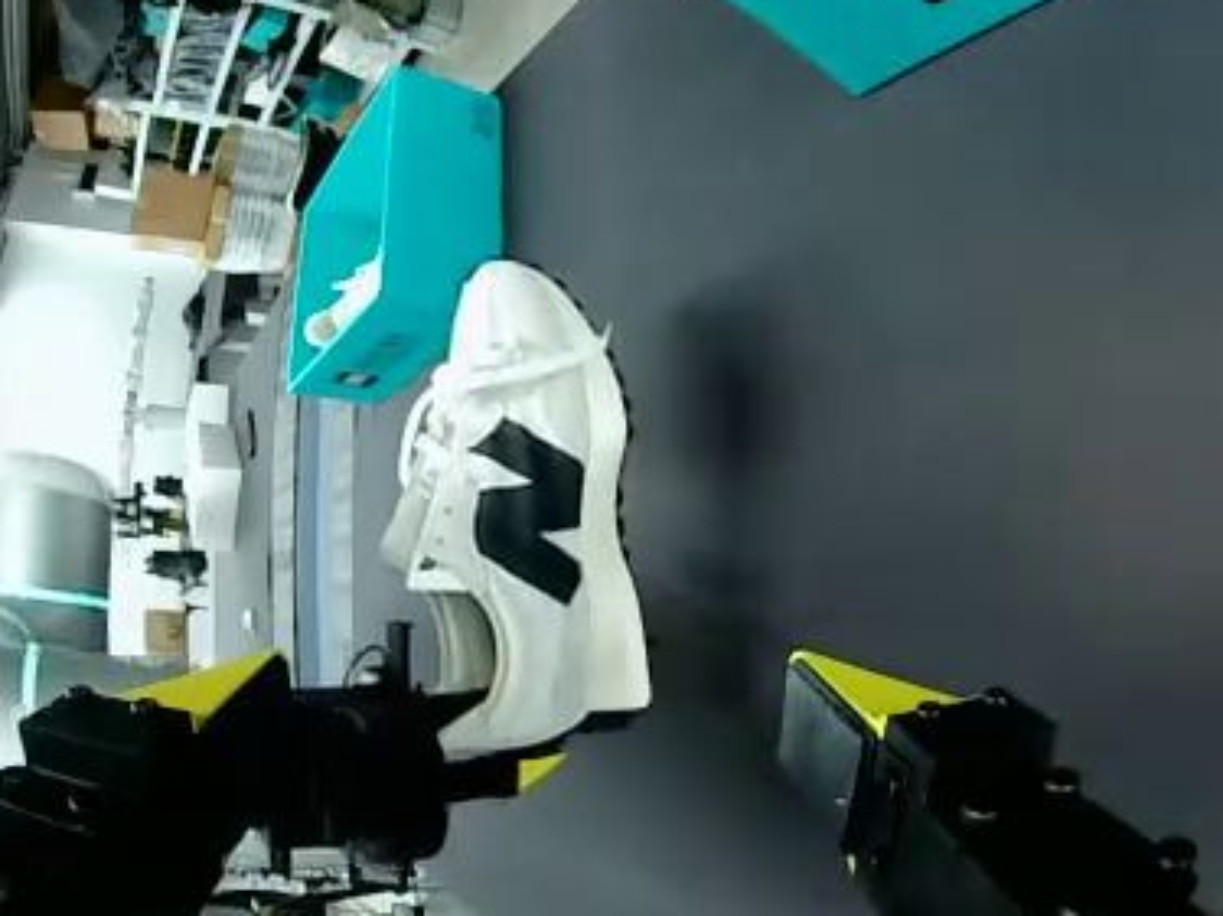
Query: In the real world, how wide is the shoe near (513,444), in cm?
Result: Approximately 12.2 cm.
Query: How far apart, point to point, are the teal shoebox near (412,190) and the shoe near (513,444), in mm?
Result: About 407 mm.
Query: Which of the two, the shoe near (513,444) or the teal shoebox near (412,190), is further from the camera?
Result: The teal shoebox is the more distant one.
